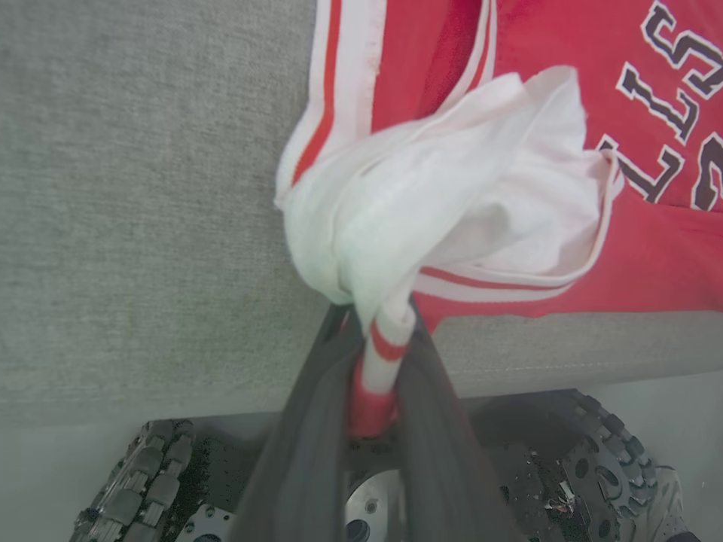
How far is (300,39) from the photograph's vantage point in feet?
0.387

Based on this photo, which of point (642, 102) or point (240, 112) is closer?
point (240, 112)

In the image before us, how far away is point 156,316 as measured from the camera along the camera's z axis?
0.115m

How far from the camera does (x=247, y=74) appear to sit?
114 millimetres

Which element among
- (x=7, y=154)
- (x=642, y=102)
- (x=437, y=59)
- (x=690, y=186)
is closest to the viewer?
(x=7, y=154)

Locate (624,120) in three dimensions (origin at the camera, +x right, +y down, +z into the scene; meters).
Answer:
(0.119, -0.069, 0.155)

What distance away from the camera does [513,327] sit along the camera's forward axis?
174mm

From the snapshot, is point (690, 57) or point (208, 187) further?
point (690, 57)

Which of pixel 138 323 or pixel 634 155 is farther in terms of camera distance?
pixel 634 155

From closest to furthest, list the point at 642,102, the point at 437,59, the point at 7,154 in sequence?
the point at 7,154 → the point at 437,59 → the point at 642,102

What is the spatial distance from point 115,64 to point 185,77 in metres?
0.018

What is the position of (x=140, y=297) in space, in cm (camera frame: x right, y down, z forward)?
(-6.5, 0.8, 11.2)

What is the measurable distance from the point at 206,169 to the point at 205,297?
0.040 metres

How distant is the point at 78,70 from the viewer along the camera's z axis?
0.101 m

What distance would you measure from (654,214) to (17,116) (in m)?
0.243

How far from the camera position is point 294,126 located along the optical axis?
0.120 metres

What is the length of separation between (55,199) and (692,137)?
10.55 inches

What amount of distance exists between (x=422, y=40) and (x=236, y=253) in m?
0.092

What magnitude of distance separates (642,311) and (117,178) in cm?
24.2

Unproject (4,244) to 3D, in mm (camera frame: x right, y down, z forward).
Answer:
(-95, -7, 100)

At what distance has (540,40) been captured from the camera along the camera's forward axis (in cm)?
13.2

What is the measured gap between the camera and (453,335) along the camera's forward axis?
0.534 ft

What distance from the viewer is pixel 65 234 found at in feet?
0.342
